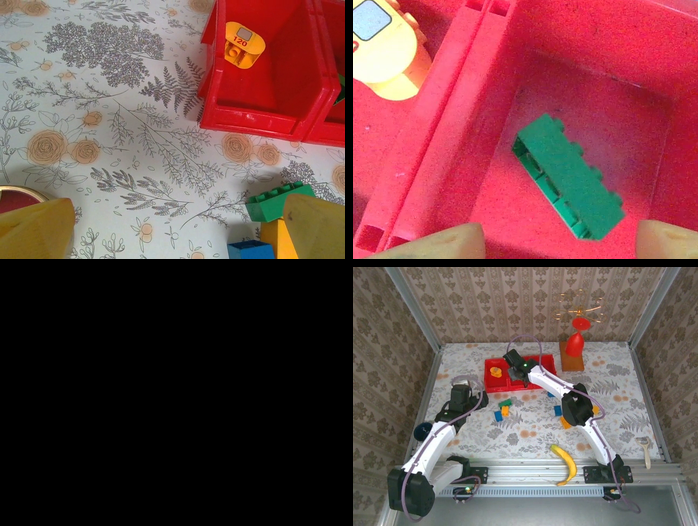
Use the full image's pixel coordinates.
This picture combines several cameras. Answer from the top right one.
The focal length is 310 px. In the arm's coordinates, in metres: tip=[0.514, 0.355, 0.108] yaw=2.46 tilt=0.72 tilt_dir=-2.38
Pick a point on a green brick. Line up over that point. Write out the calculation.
Green brick: pixel (569, 187)
Spot straight below the gripper: (544, 223)
Offset right in the picture ~ 0.010 m
Offset up in the picture ~ 0.017 m
Picture right, in the arm's axes = (cos(yaw), sin(yaw)) = (cos(2.46), sin(2.46)) = (-0.777, 0.630)
Picture up, in the arm's axes = (-sin(yaw), cos(yaw)) = (-0.630, -0.777)
Move = offset right * picture right + offset up * picture up = 0.010 * (-0.777, 0.630) + 0.017 * (-0.630, -0.777) = (-0.018, -0.007) m
Target = tip + move = (0.514, 0.355) + (-0.018, -0.007) = (0.496, 0.348) m
Length of the move = sqrt((-0.018)**2 + (-0.007)**2) = 0.019 m
Lined up to begin with (within 0.02 m)? 0.019 < 0.02, so yes
